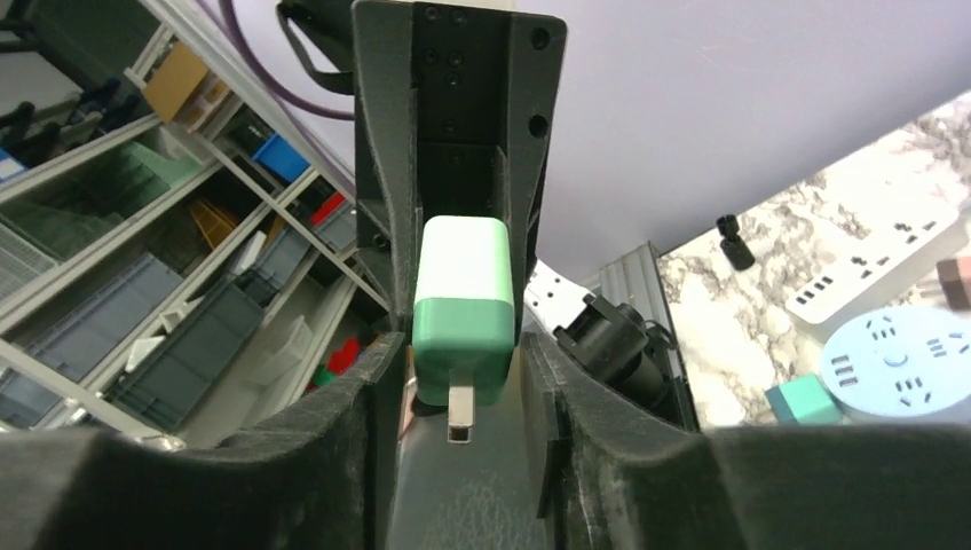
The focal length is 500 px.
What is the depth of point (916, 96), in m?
0.62
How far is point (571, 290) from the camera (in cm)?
52.1
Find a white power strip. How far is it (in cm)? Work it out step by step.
Pixel: (868, 277)
Edges: (858, 244), (896, 296)
Size in pixels = √((896 − 858)² + (296 − 244)²) = 64 px
Actual size ≈ 5.9 cm
Depth = focal length × actual size / size in pixels = 500 × 5.9 / 64 = 46.1 cm
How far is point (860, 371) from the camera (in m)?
0.41
